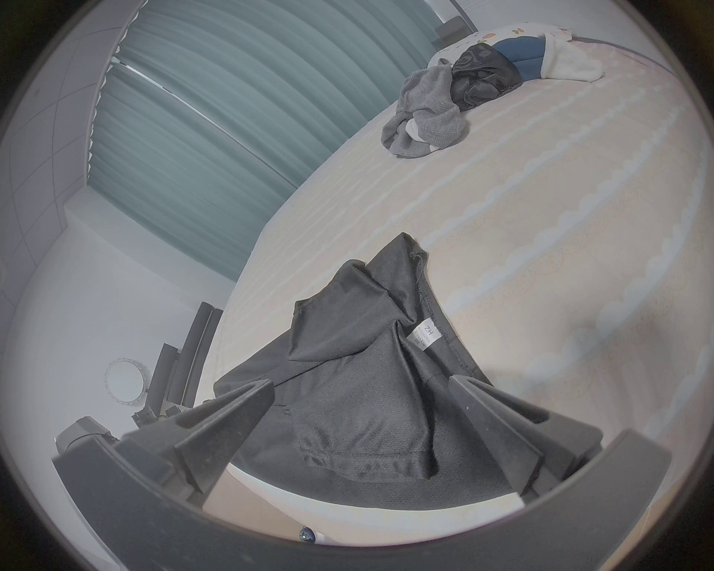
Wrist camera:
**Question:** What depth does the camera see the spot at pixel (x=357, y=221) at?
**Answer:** 13.0 in.

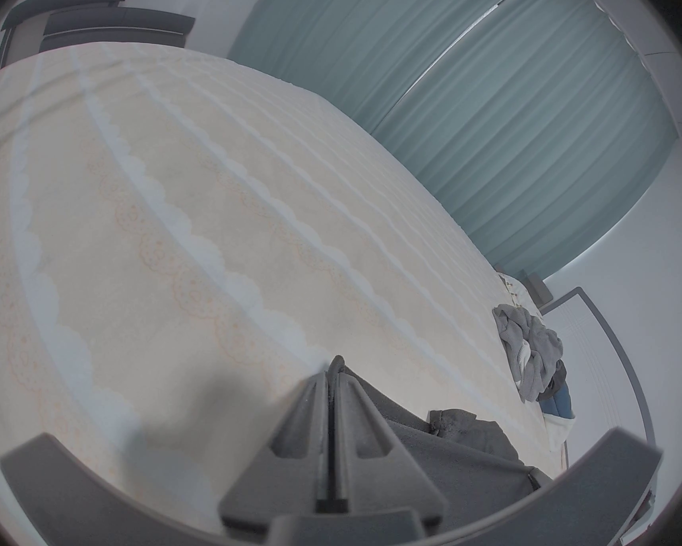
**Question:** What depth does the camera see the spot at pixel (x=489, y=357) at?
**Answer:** 10.7 in.

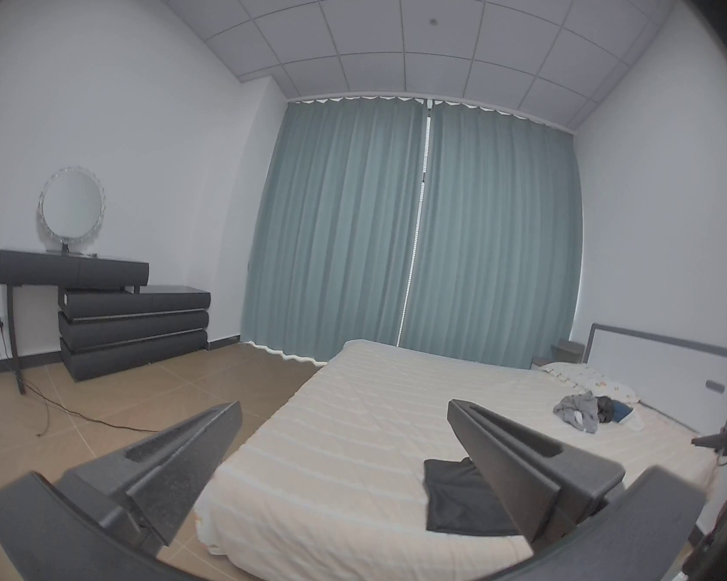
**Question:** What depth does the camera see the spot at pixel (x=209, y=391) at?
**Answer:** 46.4 in.

